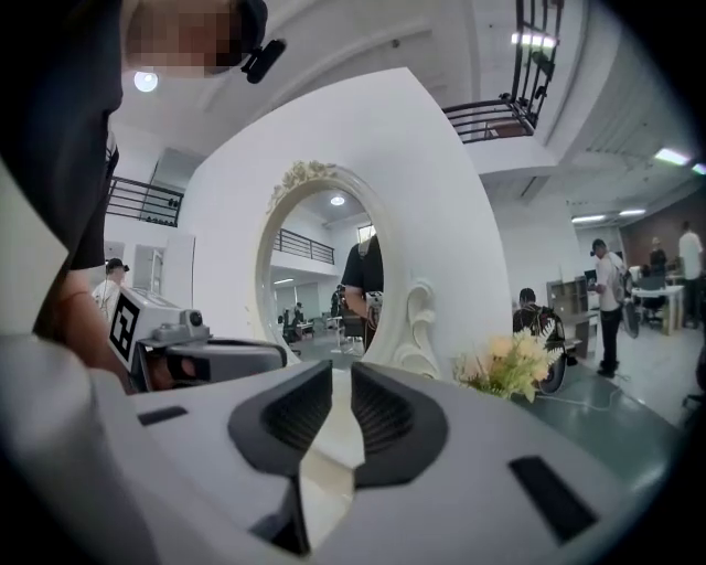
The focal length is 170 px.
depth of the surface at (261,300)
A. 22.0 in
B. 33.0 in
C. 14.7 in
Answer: A.
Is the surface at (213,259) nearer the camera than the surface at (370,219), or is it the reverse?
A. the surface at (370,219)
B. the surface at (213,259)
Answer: A.
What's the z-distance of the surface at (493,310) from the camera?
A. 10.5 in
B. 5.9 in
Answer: A.
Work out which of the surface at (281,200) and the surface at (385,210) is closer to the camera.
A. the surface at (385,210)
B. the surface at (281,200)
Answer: A.
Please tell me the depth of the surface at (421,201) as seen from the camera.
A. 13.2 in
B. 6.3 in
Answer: A.
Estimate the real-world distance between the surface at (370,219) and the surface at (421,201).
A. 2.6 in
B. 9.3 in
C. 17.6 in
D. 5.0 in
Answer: D.
